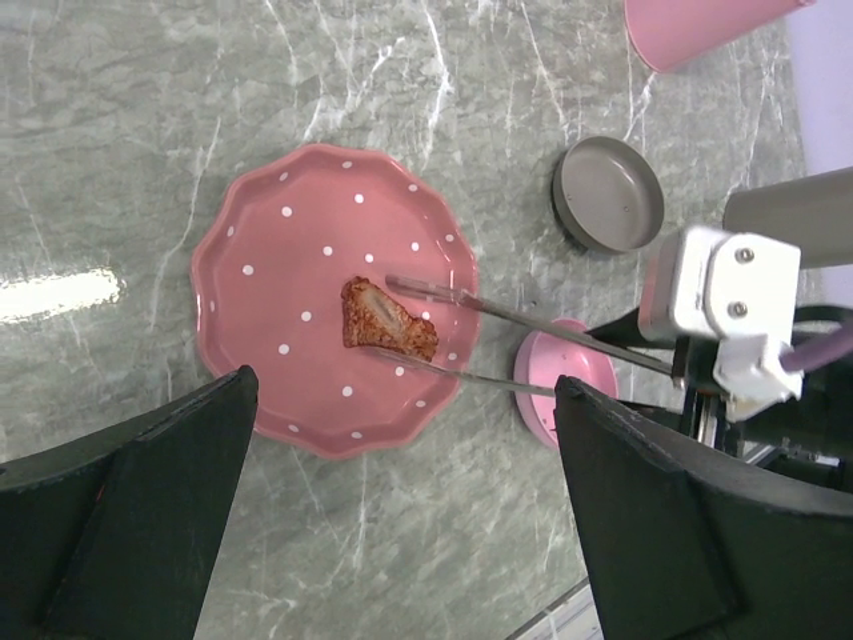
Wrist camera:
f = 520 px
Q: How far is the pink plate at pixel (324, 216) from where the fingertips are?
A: 21.4 cm
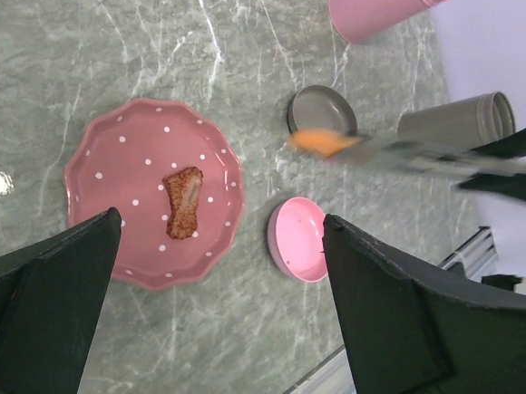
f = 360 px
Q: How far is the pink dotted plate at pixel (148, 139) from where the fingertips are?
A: 25.0 cm
